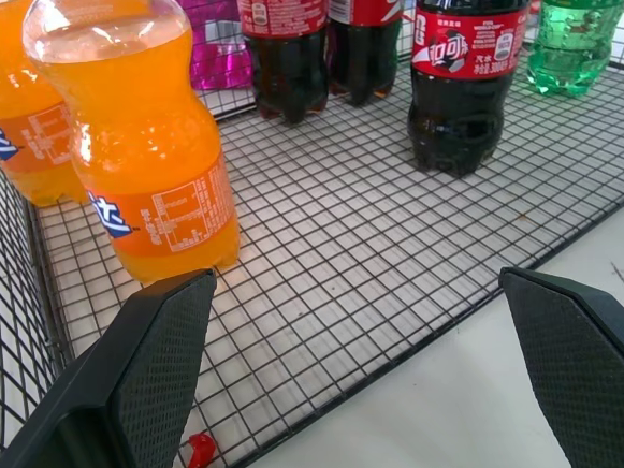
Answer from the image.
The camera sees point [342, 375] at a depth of 0.184 meters.
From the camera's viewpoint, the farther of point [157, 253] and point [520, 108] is point [520, 108].
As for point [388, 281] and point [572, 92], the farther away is point [572, 92].
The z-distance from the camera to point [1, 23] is 0.224 meters.
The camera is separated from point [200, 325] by 0.094 meters.
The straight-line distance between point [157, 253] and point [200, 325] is 0.109 meters.
